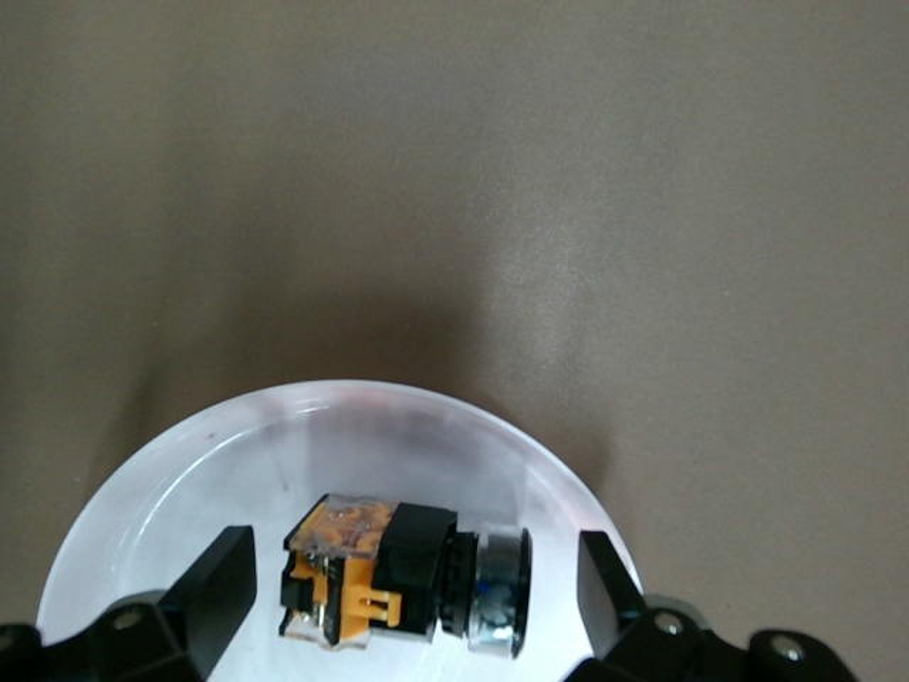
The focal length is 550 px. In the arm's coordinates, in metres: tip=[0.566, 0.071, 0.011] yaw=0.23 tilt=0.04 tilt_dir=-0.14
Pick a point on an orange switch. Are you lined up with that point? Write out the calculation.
Orange switch: at (405, 584)
Where the gripper would land: (421, 543)
Gap right in the image ≈ -0.004 m
Gap up in the image ≈ 0.000 m
Image right, in the arm's axes = (cos(yaw), sin(yaw)) = (cos(0.23), sin(0.23)) = (0.974, 0.228)
Image up, in the arm's axes = (-sin(yaw), cos(yaw)) = (-0.228, 0.974)
Move = gap right × image right + gap up × image up = -0.004 × (0.974, 0.228) + 0.000 × (-0.228, 0.974) = (-0.004, -0.001) m
Goal = tip + move = (0.566, 0.071) + (-0.004, -0.001) = (0.562, 0.070) m
Distance to move = √((-0.004)² + (-0.001)²) = 0.004 m
Lined up (within 0.02 m)? 0.004 < 0.02, so yes
